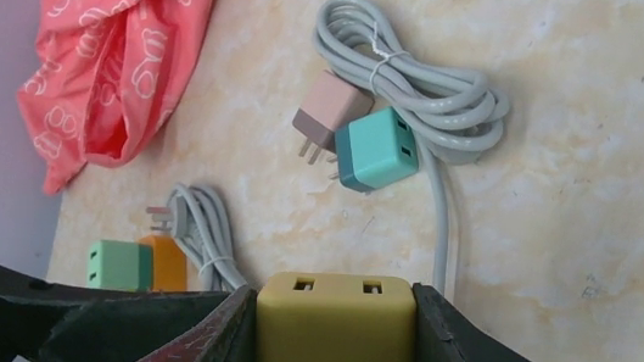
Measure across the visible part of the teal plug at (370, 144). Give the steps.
True size ≈ 4.5 cm
Endpoints: (360, 118), (387, 185)
Size in pixels = sqrt((387 - 360)^2 + (185 - 118)^2) = 72 px
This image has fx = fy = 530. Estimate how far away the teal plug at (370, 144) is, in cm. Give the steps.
Depth = focal length * true size / size in pixels = 530 * 4.5 / 72 = 33.1 cm
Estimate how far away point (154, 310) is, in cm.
19.6
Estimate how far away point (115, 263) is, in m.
0.422
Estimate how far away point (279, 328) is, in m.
0.125
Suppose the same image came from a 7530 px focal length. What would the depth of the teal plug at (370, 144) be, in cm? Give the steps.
Depth = focal length * true size / size in pixels = 7530 * 4.5 / 72 = 470.6 cm
